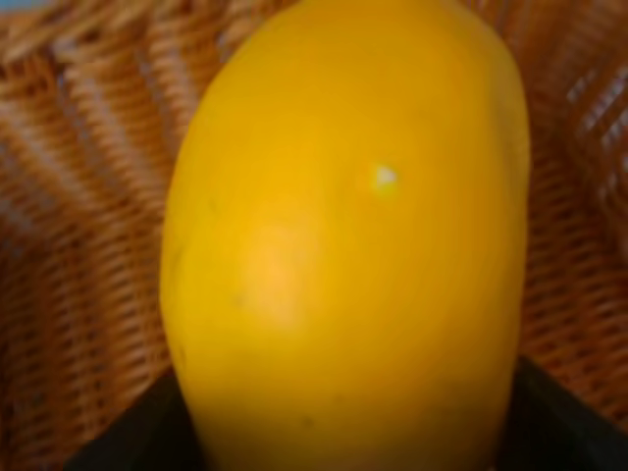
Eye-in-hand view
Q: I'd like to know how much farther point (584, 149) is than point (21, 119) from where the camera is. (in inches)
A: about 1.5 in
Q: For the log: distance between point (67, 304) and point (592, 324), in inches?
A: about 7.5 in
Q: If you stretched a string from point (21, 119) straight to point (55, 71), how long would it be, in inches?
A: about 0.8 in
